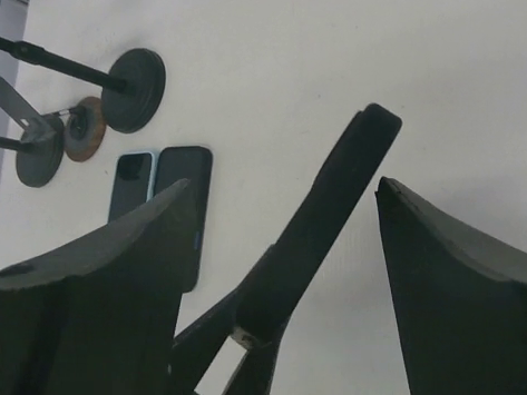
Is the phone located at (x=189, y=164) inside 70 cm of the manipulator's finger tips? Yep.
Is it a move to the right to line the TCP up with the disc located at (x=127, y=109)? Nope.
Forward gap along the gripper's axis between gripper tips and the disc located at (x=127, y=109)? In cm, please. About 28.4 cm, forward only.
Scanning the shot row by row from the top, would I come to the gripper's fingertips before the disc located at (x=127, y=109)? Nope.
